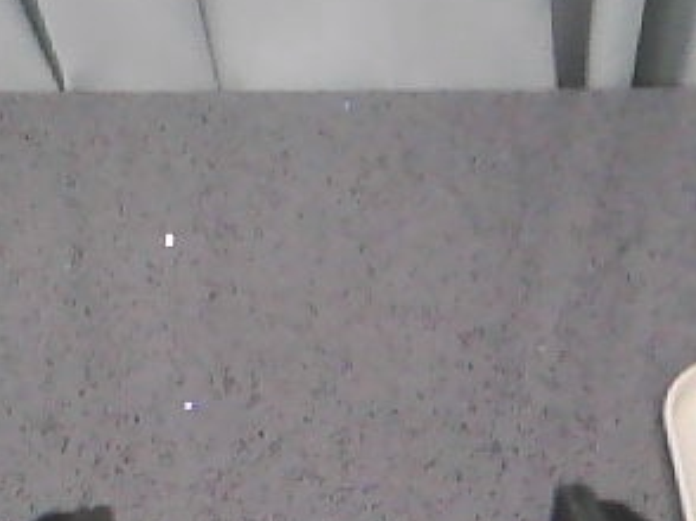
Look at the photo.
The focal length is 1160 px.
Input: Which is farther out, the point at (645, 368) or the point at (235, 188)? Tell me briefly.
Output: The point at (235, 188) lies farther out.
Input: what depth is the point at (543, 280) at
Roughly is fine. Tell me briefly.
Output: Looks like 554 mm.
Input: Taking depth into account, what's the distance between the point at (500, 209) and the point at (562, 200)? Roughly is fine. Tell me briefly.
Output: I get 32 mm.
